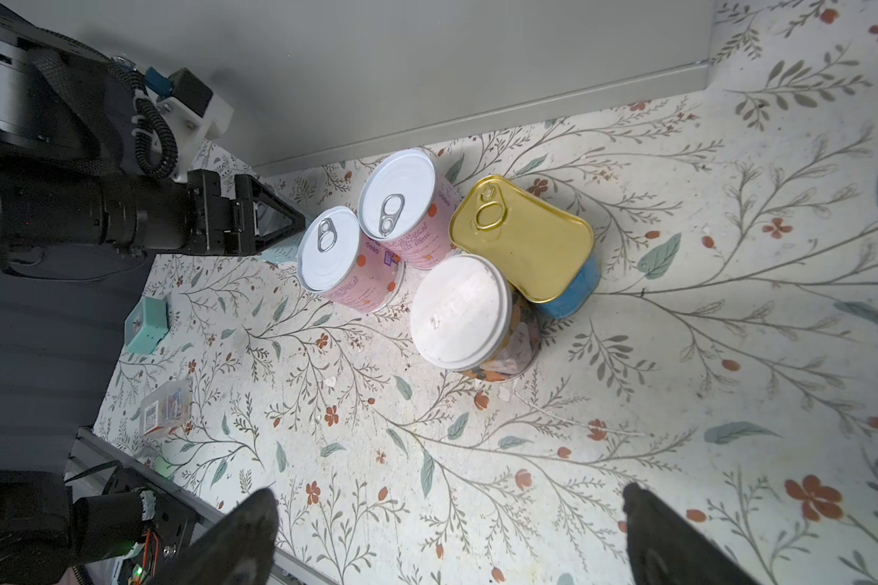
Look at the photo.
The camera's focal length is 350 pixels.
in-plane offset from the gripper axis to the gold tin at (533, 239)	right by 2.1 in and up by 0.9 in
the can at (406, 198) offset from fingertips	left by 1.3 in, up by 1.4 in and forward by 8.6 in
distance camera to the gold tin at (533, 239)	8.8 in
